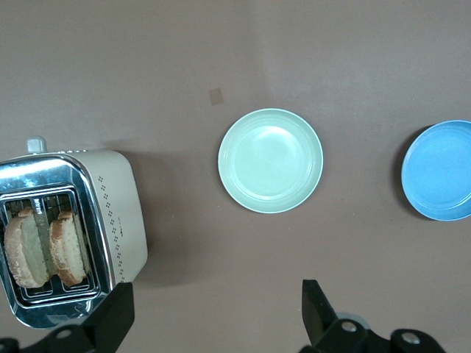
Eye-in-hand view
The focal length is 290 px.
The sideways direction that takes the gripper toward the cream toaster is left.
If the mint-green plate located at (270,160) were picked up and set down at the cream toaster, it would have traveled across the image to the left.
The cream toaster is the target; the vertical direction the mint-green plate located at (270,160) needs to travel in the image is down.
